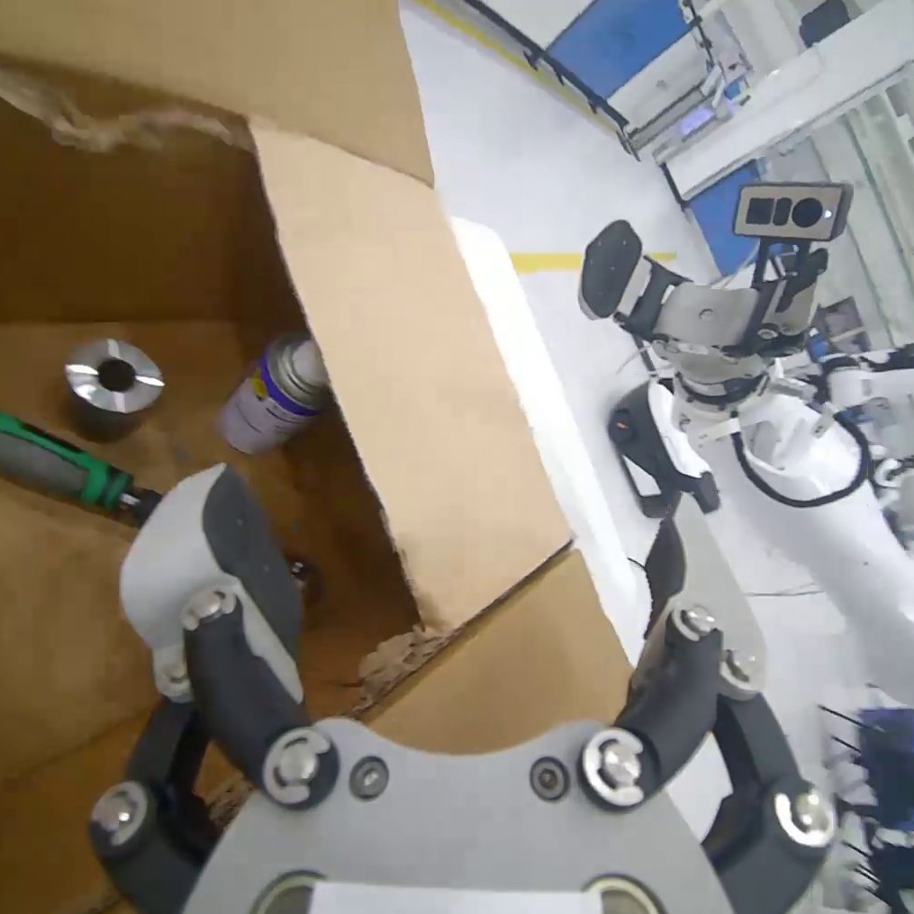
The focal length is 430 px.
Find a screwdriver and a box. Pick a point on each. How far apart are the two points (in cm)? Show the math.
Screwdriver: pixel (31, 458), depth ~ 18.6 cm
Box: pixel (379, 298), depth ~ 19.6 cm
Difference across the image ~ 17.6 cm
Depth difference = 19.6 - 18.6 = 1.0 cm
Distance = sqrt(difference across the image**2 + depth difference**2) = sqrt(17.6**2 + 1.0**2) = 17.6 cm
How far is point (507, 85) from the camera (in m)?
2.518
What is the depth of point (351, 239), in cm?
19.3
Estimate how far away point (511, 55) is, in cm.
268.3
